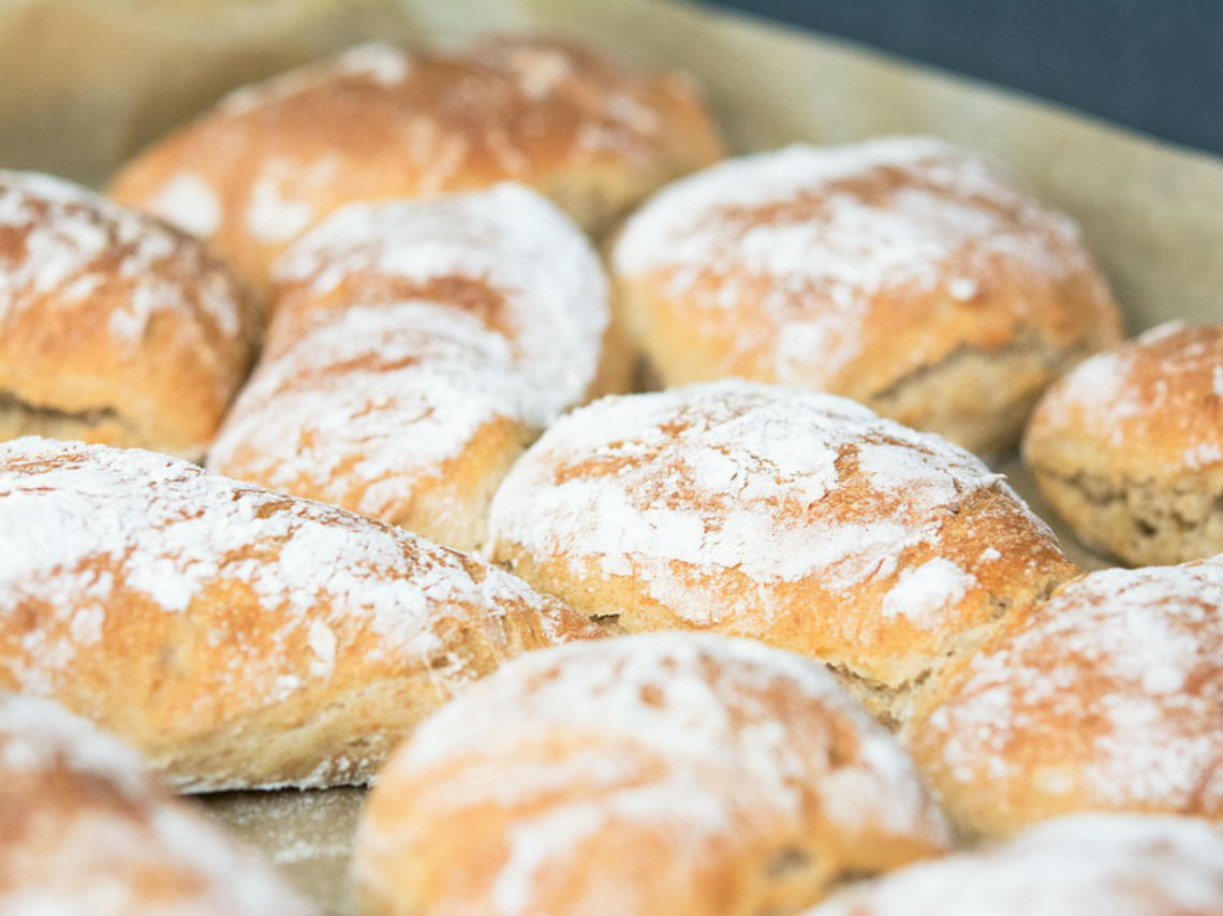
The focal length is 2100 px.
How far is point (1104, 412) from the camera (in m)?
0.334
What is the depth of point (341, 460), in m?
0.317
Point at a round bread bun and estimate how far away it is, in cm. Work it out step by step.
Pixel: (420, 141)
Edges: (116, 180), (704, 106)
Apparent size = sqrt((704 - 116)**2 + (180 - 106)**2) = 593 px
Actual size ~ 11.5 cm
Distance = focal length * actual size / apparent size = 2100 * 11.5 / 593 = 40.7 cm
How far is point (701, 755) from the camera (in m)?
0.250
